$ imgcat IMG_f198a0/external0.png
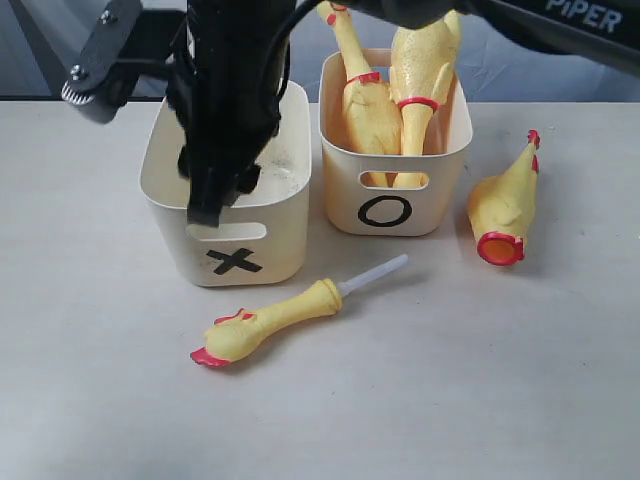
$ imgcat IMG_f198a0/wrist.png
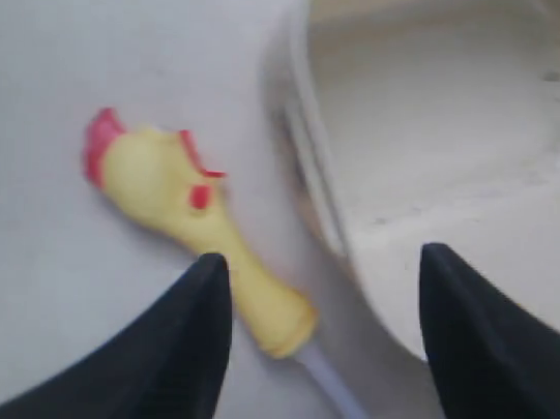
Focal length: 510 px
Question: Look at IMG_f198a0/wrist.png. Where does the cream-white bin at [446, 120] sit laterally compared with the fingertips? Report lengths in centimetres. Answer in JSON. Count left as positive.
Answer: {"left_cm": -9.2}

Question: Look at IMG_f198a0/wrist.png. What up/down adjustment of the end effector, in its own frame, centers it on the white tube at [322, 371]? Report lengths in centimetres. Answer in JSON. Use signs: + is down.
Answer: {"down_cm": 19.4}

